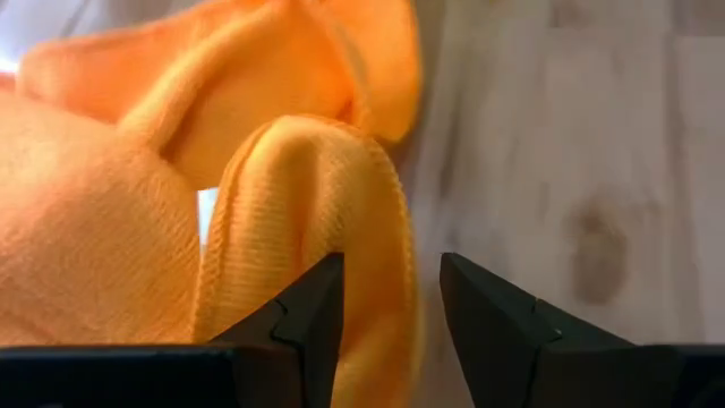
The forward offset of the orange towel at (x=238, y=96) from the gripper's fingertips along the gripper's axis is 2.0 in.
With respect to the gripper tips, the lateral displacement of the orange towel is 2.3 in left.
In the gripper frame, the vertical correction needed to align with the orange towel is 1.9 in up.
